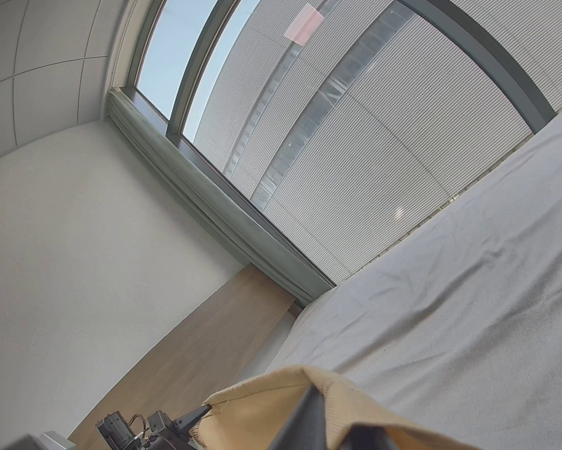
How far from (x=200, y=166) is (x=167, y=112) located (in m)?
0.681

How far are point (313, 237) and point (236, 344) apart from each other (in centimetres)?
74.9

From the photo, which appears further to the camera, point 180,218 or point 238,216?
point 180,218

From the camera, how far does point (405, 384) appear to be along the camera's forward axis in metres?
0.249

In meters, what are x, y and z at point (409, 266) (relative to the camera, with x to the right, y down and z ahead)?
(0.391, 0.120, 0.585)

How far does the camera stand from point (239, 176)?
148.7cm

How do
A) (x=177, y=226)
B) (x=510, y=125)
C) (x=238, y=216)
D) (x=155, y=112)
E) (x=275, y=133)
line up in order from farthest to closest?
(x=155, y=112), (x=177, y=226), (x=238, y=216), (x=275, y=133), (x=510, y=125)

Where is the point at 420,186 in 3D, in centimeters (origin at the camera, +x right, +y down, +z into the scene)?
(62.4, -19.7, 88.3)

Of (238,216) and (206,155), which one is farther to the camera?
(206,155)

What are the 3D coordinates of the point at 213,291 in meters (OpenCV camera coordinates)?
(-0.422, 0.391, 1.310)

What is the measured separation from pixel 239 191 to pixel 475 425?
1.566m

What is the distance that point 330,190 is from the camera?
1152mm

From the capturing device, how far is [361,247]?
1150 millimetres

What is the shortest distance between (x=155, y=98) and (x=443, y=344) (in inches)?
95.25

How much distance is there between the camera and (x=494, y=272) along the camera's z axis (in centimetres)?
26.0

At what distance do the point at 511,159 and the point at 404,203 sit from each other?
1.699 ft

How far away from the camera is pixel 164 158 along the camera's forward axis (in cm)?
150.1

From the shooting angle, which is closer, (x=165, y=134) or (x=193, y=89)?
(x=193, y=89)

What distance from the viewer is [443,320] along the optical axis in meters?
0.291

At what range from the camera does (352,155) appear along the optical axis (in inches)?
40.30

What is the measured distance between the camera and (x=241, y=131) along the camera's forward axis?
4.426 feet

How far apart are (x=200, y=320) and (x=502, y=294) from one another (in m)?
1.224

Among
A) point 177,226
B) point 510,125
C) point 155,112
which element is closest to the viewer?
point 510,125
